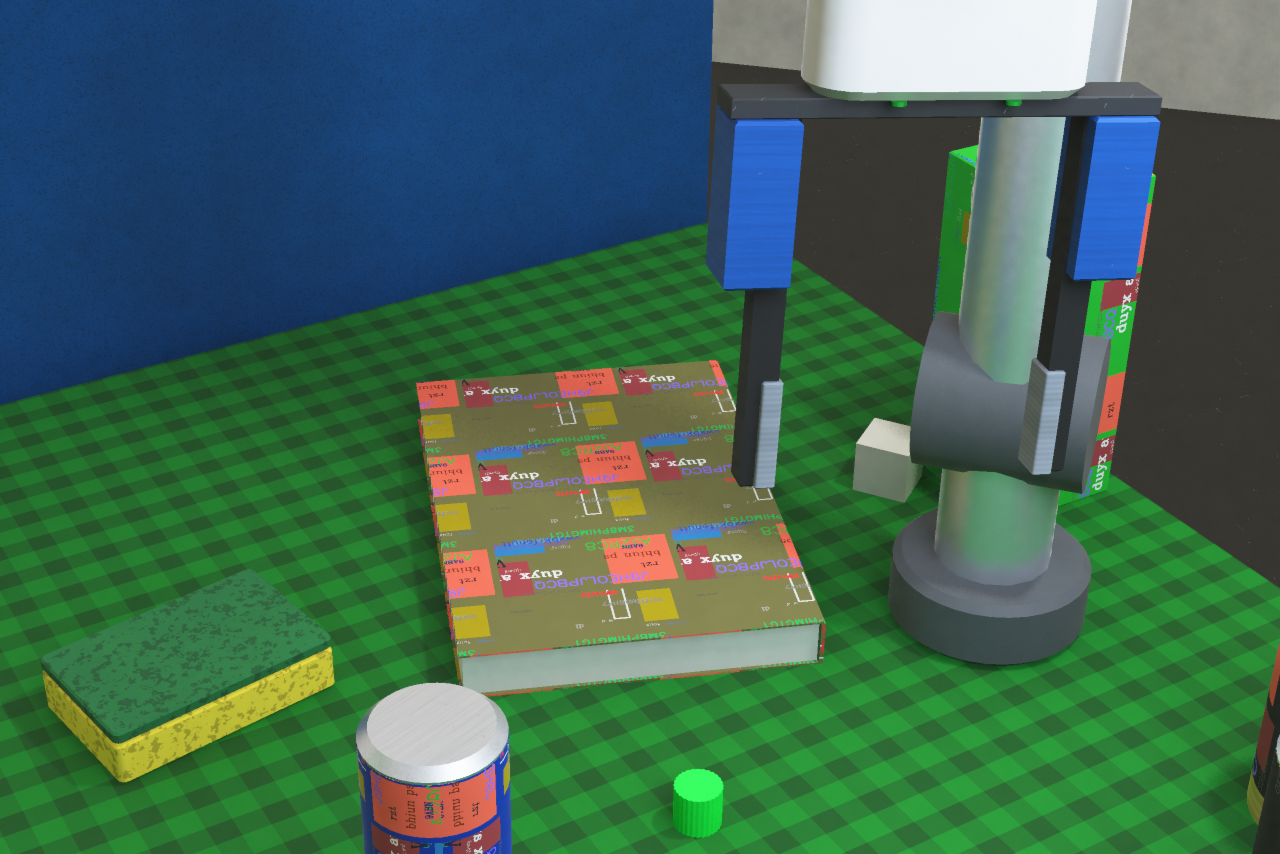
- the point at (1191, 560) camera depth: 103.7 centimeters
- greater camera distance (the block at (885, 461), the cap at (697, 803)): the block
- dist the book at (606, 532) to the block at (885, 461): 16.1 centimeters
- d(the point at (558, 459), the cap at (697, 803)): 26.5 centimeters
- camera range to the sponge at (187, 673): 90.3 centimeters
